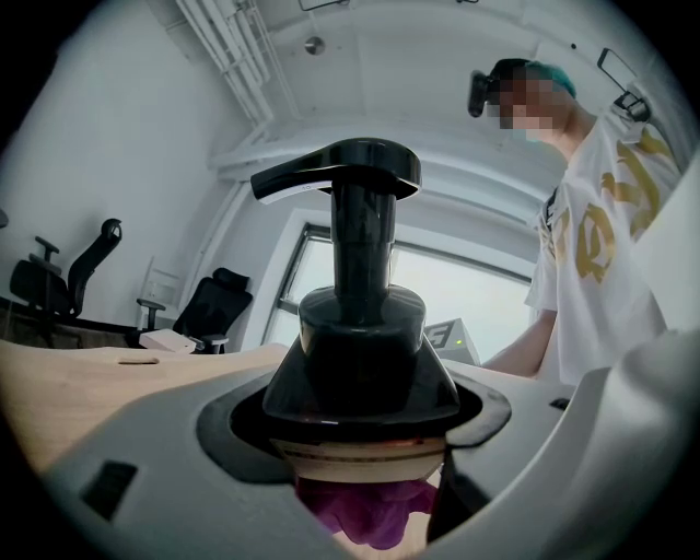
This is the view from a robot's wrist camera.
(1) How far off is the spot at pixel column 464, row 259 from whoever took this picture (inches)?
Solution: 53.9 in
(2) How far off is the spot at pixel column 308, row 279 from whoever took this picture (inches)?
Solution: 63.0 in
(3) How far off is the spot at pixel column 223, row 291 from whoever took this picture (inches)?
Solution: 45.2 in
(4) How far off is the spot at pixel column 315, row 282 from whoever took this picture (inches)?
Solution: 62.3 in
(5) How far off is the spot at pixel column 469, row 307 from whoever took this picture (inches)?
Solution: 51.0 in
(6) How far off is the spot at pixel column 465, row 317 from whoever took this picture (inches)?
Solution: 50.6 in
